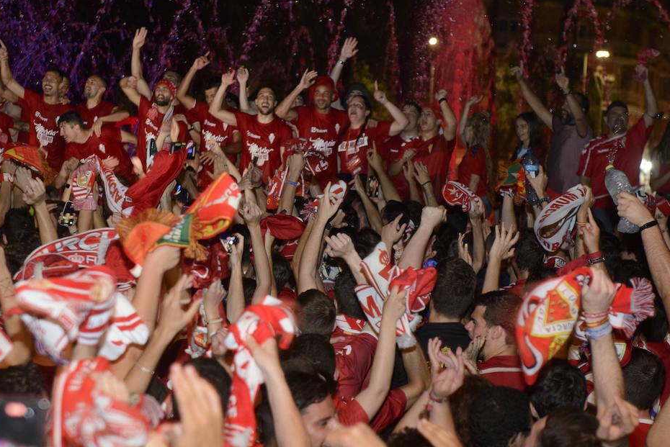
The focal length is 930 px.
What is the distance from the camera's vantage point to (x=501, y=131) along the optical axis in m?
26.5

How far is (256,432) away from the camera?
351 cm

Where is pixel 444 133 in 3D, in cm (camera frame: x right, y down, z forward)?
(125, -103, 1078)

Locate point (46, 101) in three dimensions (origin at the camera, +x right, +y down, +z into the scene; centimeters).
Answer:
(-317, -135, 1009)

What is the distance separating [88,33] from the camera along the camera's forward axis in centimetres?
2146

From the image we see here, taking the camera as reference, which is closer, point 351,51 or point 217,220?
point 217,220

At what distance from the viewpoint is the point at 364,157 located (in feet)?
34.2

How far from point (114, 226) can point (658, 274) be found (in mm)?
2507

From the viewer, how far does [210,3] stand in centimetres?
2413

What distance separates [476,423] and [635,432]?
892 millimetres

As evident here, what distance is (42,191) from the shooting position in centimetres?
514

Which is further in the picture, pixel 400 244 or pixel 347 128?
pixel 347 128

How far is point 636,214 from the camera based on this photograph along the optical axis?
4330mm

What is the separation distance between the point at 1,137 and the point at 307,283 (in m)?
6.28

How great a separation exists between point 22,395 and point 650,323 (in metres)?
3.74

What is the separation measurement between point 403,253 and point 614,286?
6.35ft

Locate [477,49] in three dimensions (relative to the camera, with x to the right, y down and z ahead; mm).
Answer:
(3362, -4131, 22443)

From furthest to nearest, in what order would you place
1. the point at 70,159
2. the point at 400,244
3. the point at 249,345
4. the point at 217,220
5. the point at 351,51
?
1. the point at 351,51
2. the point at 70,159
3. the point at 400,244
4. the point at 217,220
5. the point at 249,345

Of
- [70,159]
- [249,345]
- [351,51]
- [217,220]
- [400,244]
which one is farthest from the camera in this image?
[351,51]

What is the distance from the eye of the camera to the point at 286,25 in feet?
82.2

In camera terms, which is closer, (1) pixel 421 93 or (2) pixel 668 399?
(2) pixel 668 399

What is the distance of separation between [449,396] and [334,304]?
4.60ft

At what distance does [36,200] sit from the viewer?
201 inches
